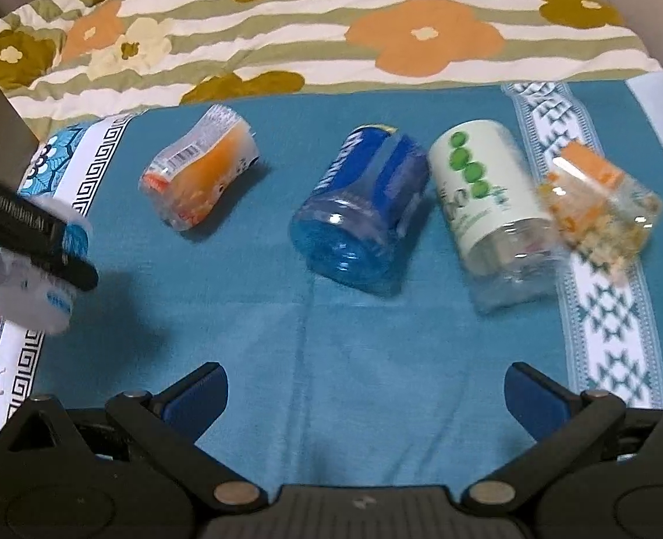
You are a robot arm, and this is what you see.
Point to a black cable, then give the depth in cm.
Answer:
I don't see any black cable in this image.
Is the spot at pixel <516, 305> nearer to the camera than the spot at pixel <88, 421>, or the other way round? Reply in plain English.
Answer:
The spot at pixel <88, 421>.
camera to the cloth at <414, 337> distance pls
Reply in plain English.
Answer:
Roughly 26.3 cm from the viewpoint.
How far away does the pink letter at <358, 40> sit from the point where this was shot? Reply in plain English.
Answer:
I can't answer that: there isn't a pink letter in the photo.
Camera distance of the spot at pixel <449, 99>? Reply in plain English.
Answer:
Estimated at 37.3 cm.
